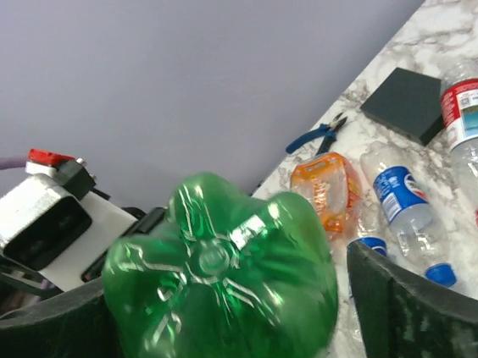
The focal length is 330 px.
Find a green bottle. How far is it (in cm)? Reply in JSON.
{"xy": [221, 300], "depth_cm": 7.8}
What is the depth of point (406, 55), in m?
0.64
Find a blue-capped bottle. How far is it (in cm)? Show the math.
Position in the image: (417, 226)
Edge pixels: (390, 225), (429, 205)
Apparent size = √((429 - 390)² + (225 - 205)²) = 44 px
Physical size ≈ 5.4 cm
Distance from the camera = focal length · physical size / apparent size = 330 · 5.4 / 44 = 40.5 cm
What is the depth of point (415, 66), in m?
0.61
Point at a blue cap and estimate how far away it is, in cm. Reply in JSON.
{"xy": [439, 274], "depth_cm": 36.8}
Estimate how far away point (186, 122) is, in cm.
67.1
